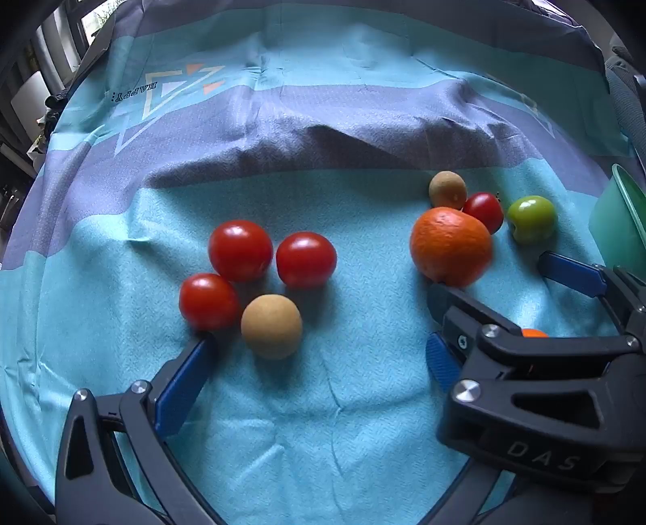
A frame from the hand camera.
When the tan ball at pixel column 270, row 325 and the orange at pixel column 451, row 250 are slid together sideways, which edge of the orange at pixel column 451, row 250 makes contact, right or left?
Options: right | left
Answer:
left
If the photo were mistakenly rotated 180 degrees and then flipped left-to-right, which side of centre would the orange at pixel column 451, row 250 be on, right or left?
Options: right | left
Answer:
right
Which direction, left or right as seen by the camera, moves the tan round fruit at pixel column 447, row 188 horizontally farther from the tan ball at pixel column 270, row 325?
Options: right | left
Answer:
right
If you swept your gaze across the photo from one side edge to the other, which edge, left or right, should you start from to reach the tan round fruit at pixel column 447, row 188 as late as possible?
Options: left | right
Answer:
left
